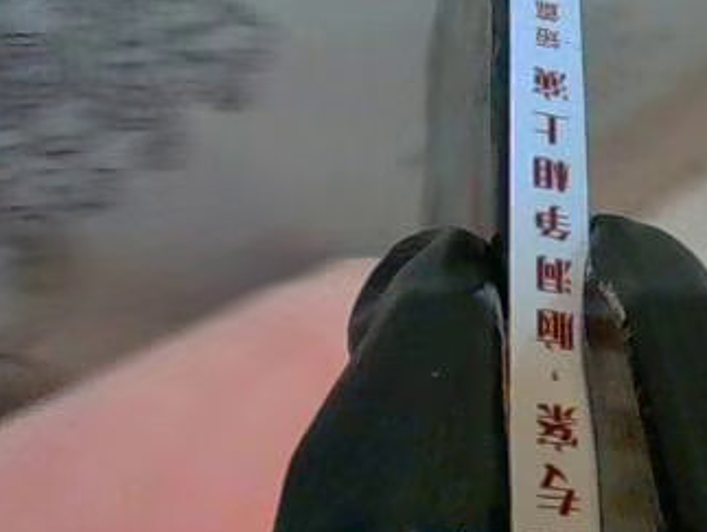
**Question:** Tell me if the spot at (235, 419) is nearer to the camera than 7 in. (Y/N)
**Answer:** N

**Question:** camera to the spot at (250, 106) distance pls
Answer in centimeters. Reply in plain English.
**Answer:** In camera coordinates, the spot at (250, 106) has a depth of 46.3 cm.

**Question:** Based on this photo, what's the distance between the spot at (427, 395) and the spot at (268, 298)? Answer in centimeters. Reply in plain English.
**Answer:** The spot at (268, 298) lies at a distance from the spot at (427, 395) of about 34.2 cm.

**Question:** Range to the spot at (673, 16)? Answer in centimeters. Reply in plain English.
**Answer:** In camera coordinates, the spot at (673, 16) has a depth of 80.3 cm.

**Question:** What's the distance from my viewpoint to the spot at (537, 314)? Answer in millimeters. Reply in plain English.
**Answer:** The camera sees the spot at (537, 314) at a depth of 82 mm.

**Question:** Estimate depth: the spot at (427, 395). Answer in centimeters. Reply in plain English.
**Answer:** The range from the camera to the spot at (427, 395) is 6.6 cm.

